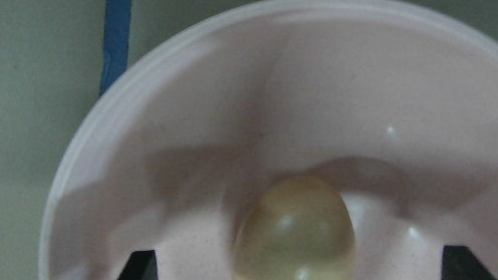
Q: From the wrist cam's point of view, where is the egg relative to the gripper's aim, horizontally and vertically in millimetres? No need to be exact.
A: left: 1 mm and up: 5 mm
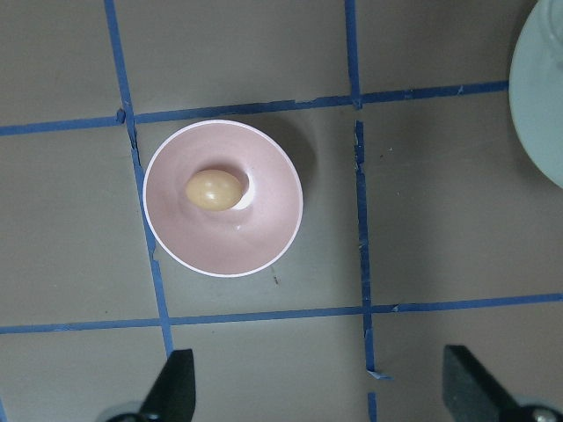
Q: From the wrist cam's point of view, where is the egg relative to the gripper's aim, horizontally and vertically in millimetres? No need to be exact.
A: left: 83 mm and up: 54 mm
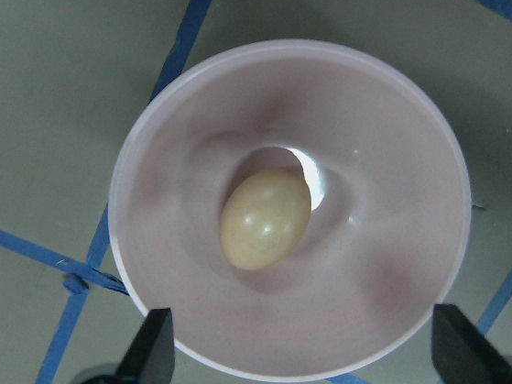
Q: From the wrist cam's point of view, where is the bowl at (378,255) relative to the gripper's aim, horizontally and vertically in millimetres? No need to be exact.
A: right: 47 mm and up: 3 mm
